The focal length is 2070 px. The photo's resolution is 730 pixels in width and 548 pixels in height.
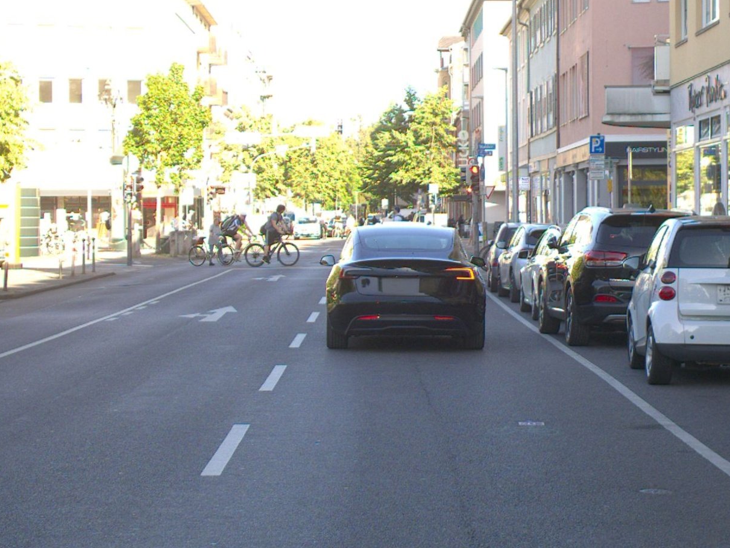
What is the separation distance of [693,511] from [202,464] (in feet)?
11.0

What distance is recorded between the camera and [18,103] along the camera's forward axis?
60.1m

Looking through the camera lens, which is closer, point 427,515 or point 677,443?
point 427,515

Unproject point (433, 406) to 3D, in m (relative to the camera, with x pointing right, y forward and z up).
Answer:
(0.56, 16.79, -1.07)

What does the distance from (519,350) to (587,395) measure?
239 inches

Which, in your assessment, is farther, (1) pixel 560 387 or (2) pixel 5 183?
(2) pixel 5 183

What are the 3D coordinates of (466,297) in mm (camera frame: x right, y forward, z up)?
(1128, 22930, -254)

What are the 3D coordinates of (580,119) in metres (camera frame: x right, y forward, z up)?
(8.19, 78.43, 5.82)

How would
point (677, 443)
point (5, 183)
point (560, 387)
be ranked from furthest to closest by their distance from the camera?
point (5, 183)
point (560, 387)
point (677, 443)

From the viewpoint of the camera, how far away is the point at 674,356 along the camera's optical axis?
18.8 metres

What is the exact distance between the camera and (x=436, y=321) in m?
22.9

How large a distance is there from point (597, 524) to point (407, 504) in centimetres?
114

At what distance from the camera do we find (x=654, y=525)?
10452 millimetres

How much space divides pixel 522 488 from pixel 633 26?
184 feet

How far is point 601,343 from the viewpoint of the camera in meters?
24.9

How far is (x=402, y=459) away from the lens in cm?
1314

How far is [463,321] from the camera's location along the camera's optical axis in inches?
899

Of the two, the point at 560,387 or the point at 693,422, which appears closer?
the point at 693,422

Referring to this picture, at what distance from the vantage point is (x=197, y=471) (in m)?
12.5

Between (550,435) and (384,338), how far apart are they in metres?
11.2

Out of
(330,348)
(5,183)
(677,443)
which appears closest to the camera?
(677,443)

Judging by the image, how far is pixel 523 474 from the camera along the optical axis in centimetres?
1236

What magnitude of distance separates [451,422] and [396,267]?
767cm
